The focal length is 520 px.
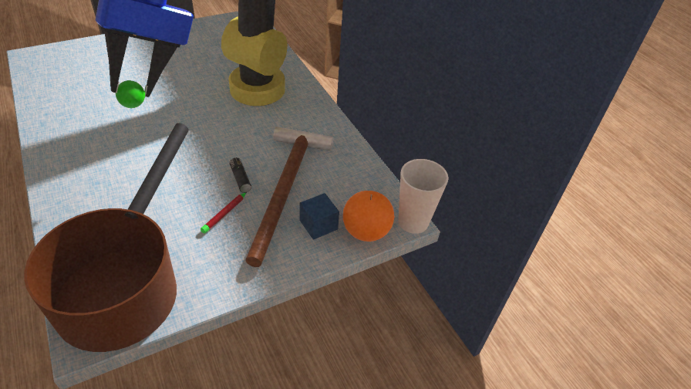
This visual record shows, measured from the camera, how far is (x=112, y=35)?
743mm

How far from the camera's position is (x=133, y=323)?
65.9cm

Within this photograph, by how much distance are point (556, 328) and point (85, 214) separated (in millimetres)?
1287

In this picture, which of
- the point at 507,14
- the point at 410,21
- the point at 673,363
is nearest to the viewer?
the point at 507,14

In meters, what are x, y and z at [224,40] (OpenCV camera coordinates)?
(-0.233, -0.297, 1.002)

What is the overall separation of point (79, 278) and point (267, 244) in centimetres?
27.3

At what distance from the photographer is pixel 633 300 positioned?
1.574 m

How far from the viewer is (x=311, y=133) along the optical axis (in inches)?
38.25

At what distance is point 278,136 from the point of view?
974 millimetres

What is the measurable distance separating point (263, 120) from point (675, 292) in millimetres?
1391

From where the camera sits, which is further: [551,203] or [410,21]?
[410,21]

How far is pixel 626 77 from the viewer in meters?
2.463

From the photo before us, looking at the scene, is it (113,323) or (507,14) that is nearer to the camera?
(113,323)

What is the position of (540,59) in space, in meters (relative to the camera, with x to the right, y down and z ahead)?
(0.336, -0.232, 0.896)

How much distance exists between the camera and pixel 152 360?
1.346 meters

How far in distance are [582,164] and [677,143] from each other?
47.7 cm

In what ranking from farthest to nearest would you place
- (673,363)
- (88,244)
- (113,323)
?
(673,363) → (88,244) → (113,323)

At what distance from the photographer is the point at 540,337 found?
1.465m

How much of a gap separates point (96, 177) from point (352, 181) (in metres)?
0.443

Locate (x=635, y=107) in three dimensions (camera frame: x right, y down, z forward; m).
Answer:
(1.283, -0.383, 2.292)

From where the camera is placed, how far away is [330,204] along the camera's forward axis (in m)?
0.823

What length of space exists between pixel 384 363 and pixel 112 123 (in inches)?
35.10
